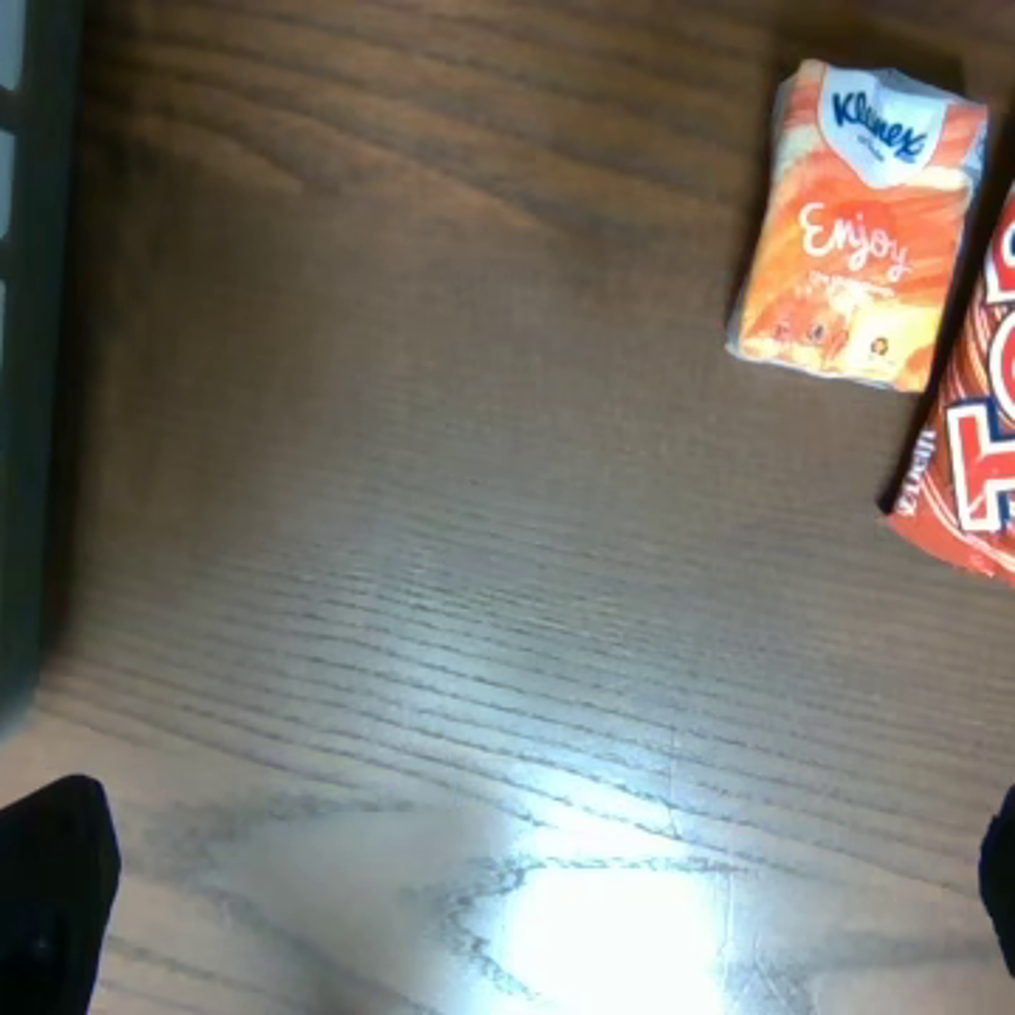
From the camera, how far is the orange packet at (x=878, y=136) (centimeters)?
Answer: 22.3 cm.
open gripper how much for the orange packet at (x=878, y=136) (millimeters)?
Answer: 50 mm wide.
